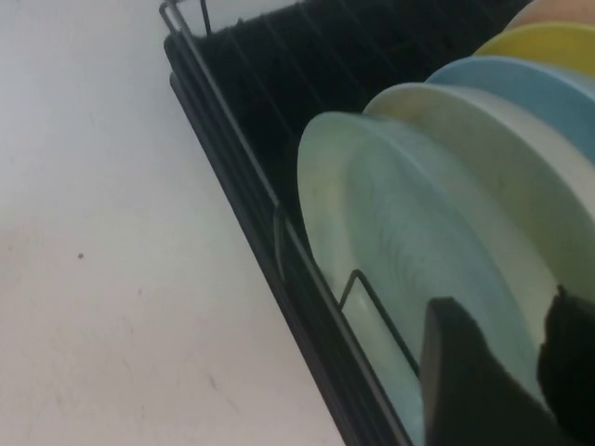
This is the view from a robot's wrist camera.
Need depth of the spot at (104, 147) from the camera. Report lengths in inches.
16.1 inches
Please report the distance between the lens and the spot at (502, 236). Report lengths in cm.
16.8 centimeters
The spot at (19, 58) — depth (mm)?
446 millimeters
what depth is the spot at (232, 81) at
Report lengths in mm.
407 millimeters
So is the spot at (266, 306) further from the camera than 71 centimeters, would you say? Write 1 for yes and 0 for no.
0
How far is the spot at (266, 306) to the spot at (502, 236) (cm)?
20.8 centimeters
